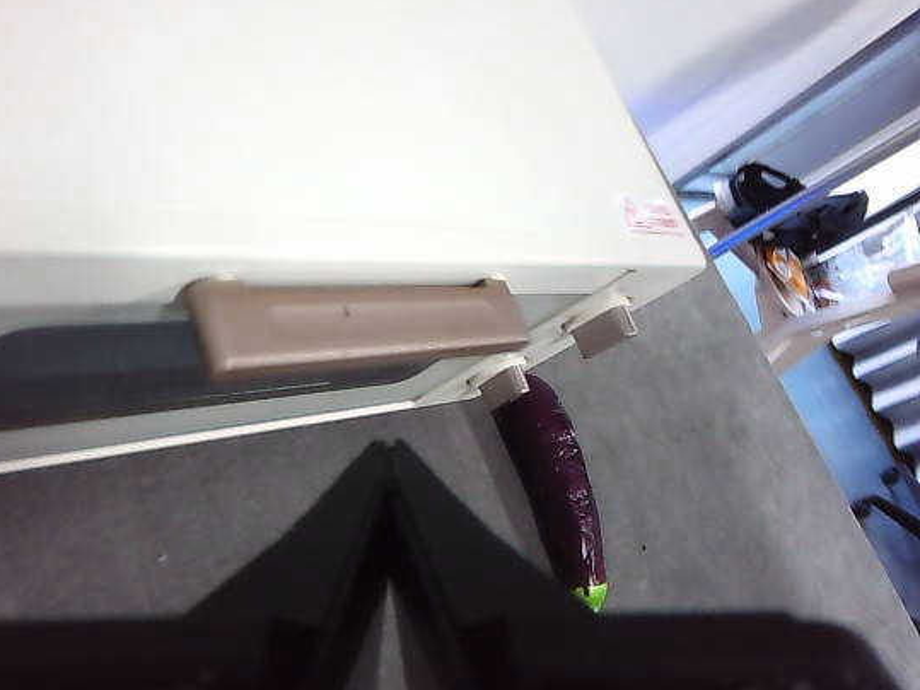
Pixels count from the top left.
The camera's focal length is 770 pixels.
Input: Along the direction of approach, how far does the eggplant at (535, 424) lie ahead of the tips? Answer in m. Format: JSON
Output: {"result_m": 0.350}
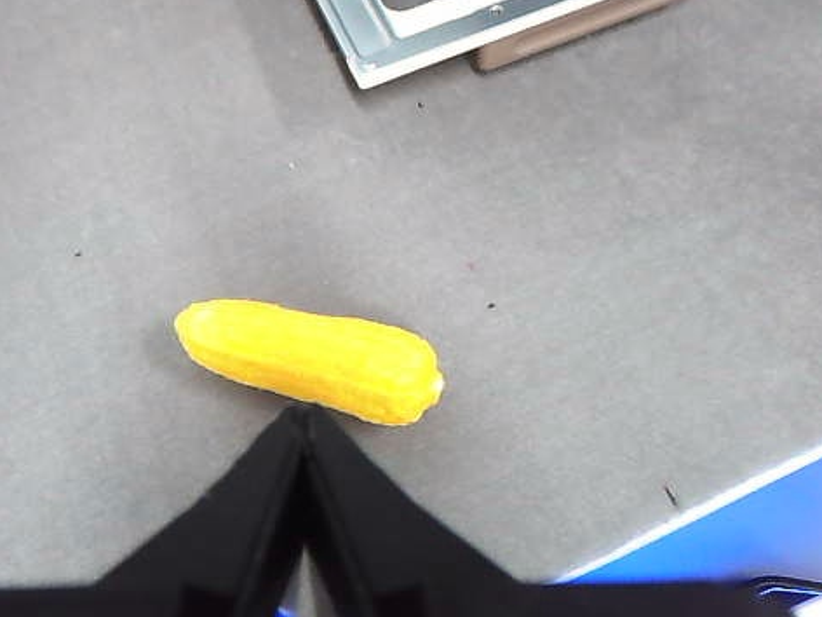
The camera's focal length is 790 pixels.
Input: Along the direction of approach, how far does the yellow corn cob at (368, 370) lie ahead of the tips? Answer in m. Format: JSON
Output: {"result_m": 0.206}
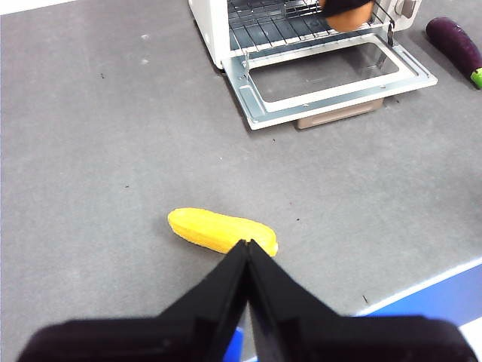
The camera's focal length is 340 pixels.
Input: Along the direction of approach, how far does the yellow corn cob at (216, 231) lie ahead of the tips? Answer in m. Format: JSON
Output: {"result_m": 0.230}
